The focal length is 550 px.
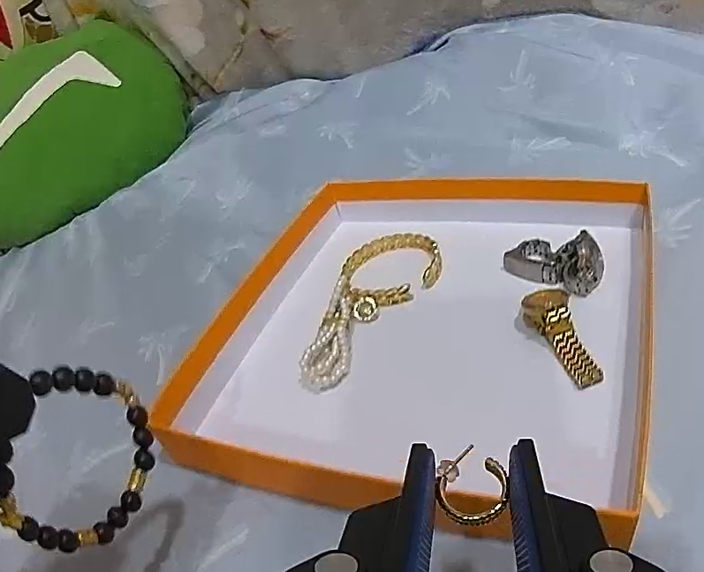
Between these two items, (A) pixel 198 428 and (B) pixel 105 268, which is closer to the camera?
(A) pixel 198 428

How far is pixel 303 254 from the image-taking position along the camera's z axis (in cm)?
34.5

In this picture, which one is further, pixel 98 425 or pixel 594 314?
pixel 98 425

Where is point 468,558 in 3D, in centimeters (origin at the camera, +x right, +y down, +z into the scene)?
(3.8, 9.6, 17.3)

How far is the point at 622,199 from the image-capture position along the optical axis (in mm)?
282

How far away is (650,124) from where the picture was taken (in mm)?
349

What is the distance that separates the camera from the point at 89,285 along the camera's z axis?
432mm

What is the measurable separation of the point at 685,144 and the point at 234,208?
1.147 feet

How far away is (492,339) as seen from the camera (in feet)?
0.836

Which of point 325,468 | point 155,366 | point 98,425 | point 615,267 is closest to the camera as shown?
point 325,468

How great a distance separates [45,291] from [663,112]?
544mm

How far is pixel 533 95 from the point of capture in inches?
16.09

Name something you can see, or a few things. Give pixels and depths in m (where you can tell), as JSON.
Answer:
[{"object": "gold hoop earring", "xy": [471, 503]}, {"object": "orange tray", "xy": [256, 467], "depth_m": 0.208}, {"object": "gold watch", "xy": [558, 334], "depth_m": 0.234}, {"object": "black bead bracelet", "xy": [117, 512]}, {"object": "silver watch", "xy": [558, 259], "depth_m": 0.273}, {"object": "green round cushion", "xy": [54, 150], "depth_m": 0.570}]

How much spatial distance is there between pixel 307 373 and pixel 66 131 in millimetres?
503

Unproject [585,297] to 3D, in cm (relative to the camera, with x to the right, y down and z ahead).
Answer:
(11.6, 0.5, 25.7)

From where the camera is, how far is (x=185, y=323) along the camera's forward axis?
0.343 m

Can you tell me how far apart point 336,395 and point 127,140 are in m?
0.485

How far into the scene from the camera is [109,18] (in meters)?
0.674
